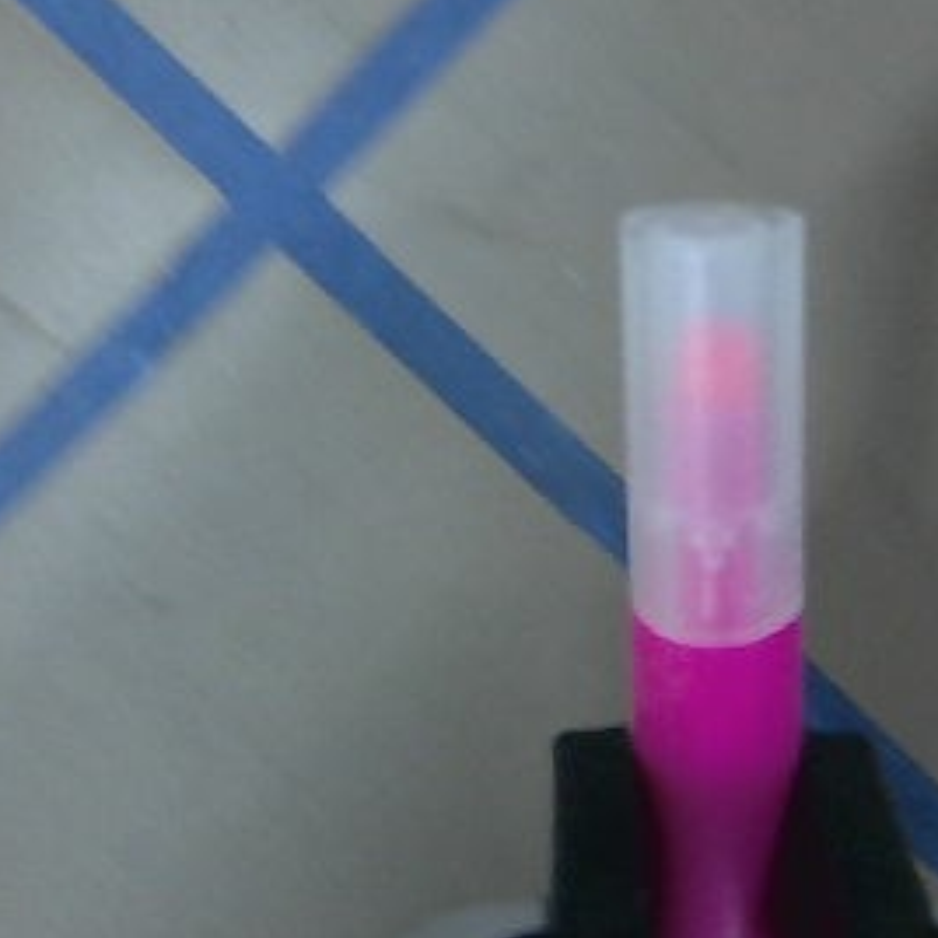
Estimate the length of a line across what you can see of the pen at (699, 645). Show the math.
Real size ≈ 1.5 cm
Opposite edges: (635, 645), (799, 645)
Apparent size = 799 - 635 = 164 px
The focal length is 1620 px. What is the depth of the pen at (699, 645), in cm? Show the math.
Depth = focal length * real size / apparent size = 1620 * 1.5 / 164 = 14.8 cm
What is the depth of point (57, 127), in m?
0.239
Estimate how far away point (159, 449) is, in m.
0.242
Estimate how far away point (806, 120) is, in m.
0.228
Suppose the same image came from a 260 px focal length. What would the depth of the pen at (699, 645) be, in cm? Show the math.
Depth = focal length * real size / apparent size = 260 * 1.5 / 164 = 2.4 cm
